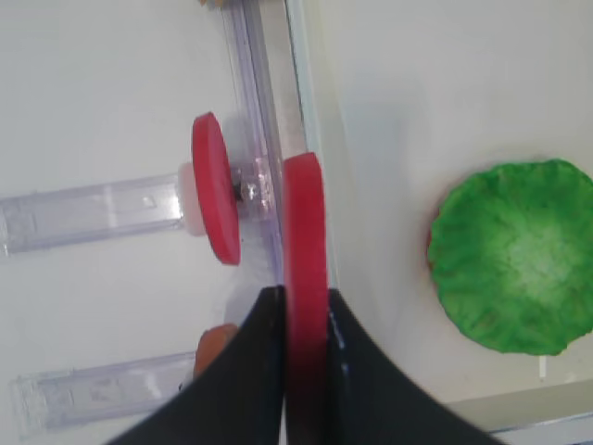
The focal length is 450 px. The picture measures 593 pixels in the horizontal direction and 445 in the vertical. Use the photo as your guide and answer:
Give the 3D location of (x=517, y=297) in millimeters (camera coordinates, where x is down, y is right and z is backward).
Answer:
(56, 129, -269)

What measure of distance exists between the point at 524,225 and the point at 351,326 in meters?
0.210

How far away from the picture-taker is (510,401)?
0.968 ft

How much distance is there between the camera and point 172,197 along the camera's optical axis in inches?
11.10

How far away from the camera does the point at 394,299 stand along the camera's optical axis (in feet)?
0.951

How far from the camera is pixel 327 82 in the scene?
0.901ft

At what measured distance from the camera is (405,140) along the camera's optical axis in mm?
279

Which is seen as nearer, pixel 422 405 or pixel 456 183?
pixel 422 405

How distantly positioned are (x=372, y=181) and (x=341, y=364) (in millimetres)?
209

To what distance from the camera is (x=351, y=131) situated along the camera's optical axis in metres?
0.278

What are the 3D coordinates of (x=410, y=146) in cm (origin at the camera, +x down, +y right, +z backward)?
(-3.5, 6.9, -27.9)

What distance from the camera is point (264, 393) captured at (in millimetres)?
73

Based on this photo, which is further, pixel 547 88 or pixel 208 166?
pixel 547 88

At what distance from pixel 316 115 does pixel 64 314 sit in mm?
200

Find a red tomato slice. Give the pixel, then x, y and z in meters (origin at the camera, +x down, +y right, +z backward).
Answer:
(307, 233), at (0.006, 0.002, -0.089)

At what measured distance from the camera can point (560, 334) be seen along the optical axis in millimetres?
270

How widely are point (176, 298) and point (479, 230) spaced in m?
0.189

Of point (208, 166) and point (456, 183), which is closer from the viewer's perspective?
point (208, 166)
